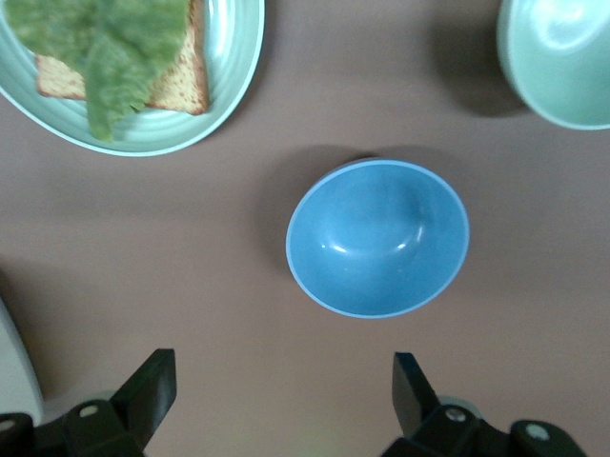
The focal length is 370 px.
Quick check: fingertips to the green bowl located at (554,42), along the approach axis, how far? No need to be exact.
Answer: Still 0.10 metres.
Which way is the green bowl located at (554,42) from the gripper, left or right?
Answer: I'd say right.
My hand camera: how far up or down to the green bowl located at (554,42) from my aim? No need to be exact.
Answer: It's 0.18 metres up.
